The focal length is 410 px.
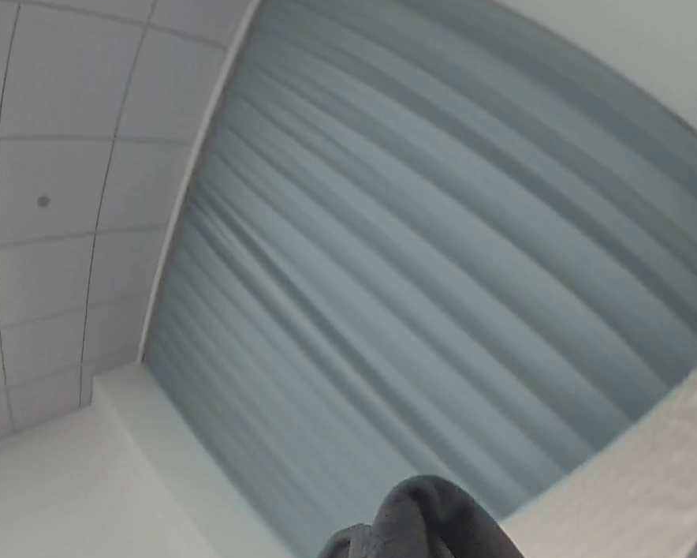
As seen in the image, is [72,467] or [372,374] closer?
[372,374]

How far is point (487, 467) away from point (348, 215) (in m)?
1.335

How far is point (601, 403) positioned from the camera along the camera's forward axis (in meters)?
1.362

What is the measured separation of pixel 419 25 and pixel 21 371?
320.5cm

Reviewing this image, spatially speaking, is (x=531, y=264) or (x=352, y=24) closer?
(x=531, y=264)

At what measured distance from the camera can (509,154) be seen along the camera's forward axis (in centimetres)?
146.3

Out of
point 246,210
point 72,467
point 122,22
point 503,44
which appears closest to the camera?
point 503,44

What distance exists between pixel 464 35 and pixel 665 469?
162.1cm

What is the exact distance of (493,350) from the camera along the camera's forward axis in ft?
5.257

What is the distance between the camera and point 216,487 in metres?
2.792

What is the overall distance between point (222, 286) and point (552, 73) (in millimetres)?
2119

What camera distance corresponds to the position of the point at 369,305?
6.320 feet

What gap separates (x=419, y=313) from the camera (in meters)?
1.782

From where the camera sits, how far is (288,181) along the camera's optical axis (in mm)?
2094

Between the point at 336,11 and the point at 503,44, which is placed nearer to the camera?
the point at 503,44

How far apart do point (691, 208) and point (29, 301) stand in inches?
130.70

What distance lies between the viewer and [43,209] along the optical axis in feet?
6.278

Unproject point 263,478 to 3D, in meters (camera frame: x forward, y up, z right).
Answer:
(2.648, -1.389, -0.610)

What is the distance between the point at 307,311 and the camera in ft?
7.080

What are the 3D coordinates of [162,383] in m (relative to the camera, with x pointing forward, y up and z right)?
(3.220, -0.860, -1.577)

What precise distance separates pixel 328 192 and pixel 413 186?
45.4 centimetres

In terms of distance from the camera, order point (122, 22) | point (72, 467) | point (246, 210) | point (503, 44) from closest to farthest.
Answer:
point (503, 44), point (122, 22), point (246, 210), point (72, 467)

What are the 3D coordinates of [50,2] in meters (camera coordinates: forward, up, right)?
(1.309, 1.167, -1.244)
